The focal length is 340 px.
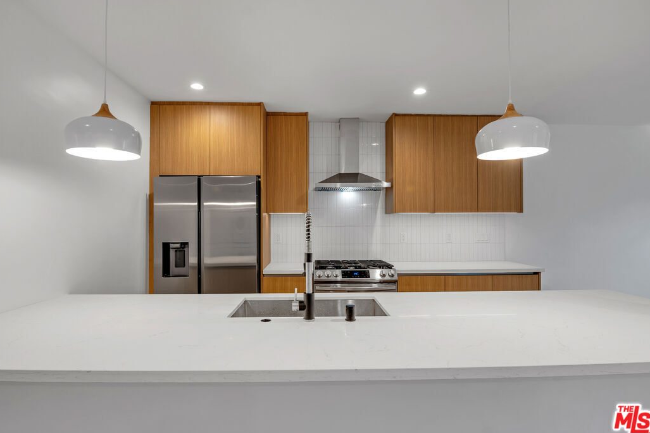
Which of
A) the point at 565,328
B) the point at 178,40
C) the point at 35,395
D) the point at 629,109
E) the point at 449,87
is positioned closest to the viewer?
the point at 35,395

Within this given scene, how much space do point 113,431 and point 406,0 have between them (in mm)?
2271

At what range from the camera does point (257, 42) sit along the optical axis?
215cm

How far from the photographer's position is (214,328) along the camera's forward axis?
54.6 inches

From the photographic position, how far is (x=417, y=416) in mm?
1179

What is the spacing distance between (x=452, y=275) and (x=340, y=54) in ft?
7.43

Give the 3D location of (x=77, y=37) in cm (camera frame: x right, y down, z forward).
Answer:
(-156, -113, 210)

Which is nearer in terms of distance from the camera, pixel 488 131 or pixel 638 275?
pixel 488 131

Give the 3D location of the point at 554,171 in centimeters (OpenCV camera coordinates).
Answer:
(272, -53, 401)

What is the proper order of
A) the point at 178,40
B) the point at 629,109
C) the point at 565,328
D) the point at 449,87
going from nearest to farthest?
1. the point at 565,328
2. the point at 178,40
3. the point at 449,87
4. the point at 629,109

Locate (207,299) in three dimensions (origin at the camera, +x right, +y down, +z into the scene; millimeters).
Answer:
(-671, 473, 1934)

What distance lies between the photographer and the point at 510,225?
13.0 feet

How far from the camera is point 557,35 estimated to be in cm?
209

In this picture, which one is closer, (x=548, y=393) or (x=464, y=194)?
(x=548, y=393)

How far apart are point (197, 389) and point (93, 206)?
1.83 metres

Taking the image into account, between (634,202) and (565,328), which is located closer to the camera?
(565,328)

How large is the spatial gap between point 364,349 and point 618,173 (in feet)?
15.0

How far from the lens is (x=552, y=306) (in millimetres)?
1751

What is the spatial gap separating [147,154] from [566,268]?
4743 millimetres

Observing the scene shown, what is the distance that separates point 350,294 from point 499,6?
1.80 meters

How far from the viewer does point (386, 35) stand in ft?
6.83

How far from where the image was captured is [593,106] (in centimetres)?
340

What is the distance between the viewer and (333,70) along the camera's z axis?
8.37 feet
